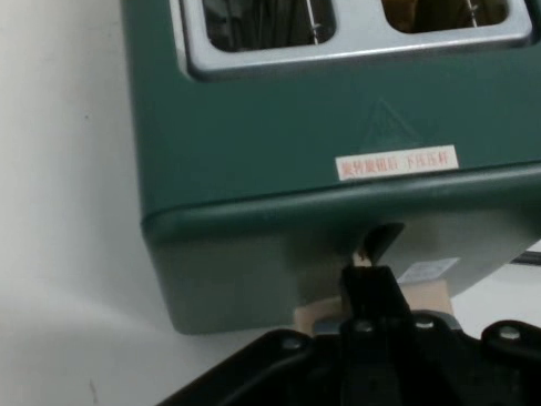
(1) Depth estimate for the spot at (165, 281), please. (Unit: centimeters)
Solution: About 19.6 cm from the camera.
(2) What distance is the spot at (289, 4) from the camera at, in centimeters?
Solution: It's roughly 22.4 cm from the lens.
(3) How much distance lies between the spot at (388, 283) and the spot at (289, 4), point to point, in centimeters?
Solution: Looks like 10.1 cm.
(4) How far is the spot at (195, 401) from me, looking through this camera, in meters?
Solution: That's 0.122 m.
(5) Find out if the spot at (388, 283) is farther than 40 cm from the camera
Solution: no
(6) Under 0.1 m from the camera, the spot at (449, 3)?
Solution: no
